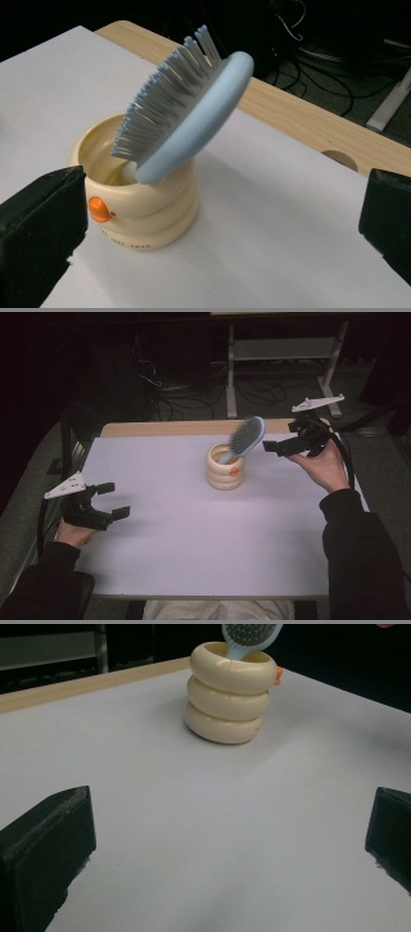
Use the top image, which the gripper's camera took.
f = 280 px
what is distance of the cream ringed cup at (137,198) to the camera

The depth is 7.7 inches.

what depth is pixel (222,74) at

The camera is 4.6 inches from pixel (222,74).

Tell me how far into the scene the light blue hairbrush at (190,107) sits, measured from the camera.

I'd say 4.6 inches.

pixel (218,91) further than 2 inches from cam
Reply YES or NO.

YES

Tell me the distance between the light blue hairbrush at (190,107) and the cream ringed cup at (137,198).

The distance is about 4.1 inches.

